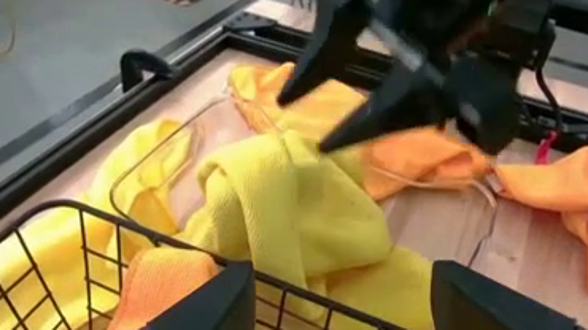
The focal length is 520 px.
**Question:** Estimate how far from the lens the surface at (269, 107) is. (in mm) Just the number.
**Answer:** 624

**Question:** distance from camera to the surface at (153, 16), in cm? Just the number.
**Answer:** 277.9

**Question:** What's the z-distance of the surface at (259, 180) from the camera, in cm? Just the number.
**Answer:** 33.3

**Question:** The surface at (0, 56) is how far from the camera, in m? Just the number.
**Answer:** 2.364

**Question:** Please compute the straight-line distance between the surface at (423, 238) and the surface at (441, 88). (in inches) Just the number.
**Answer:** 9.5

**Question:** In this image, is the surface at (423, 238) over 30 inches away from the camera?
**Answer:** nope

